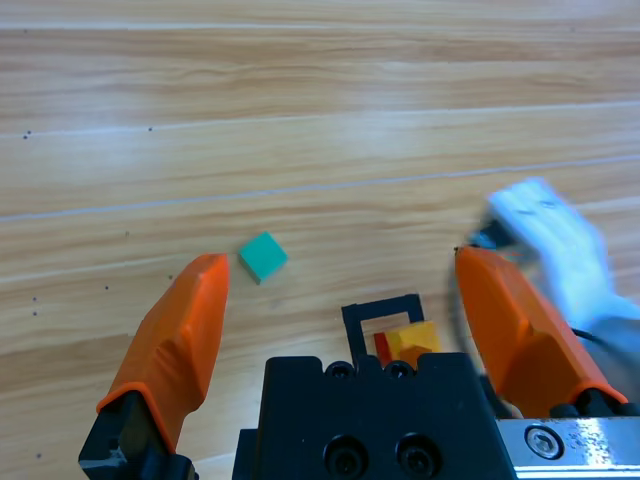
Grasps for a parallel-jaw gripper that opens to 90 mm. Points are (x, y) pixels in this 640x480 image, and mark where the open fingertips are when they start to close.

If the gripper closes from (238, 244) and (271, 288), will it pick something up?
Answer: Yes

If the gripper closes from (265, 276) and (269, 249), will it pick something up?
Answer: No

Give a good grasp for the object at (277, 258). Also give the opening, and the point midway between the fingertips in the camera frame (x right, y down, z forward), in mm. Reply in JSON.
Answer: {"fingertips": [[240, 277], [283, 245]], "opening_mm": 63, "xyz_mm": [-66, 21, 457]}

